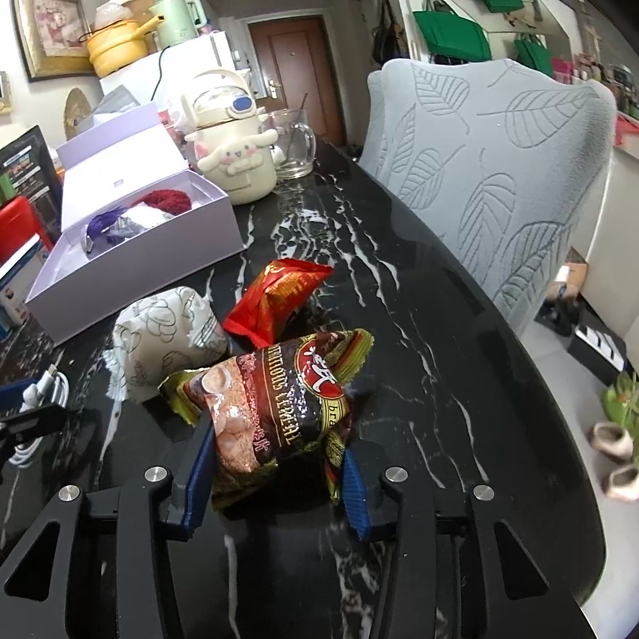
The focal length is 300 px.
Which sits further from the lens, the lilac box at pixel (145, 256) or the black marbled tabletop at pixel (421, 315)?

the lilac box

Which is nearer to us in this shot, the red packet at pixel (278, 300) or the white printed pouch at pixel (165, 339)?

the white printed pouch

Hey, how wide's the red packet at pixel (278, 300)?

3.2 centimetres

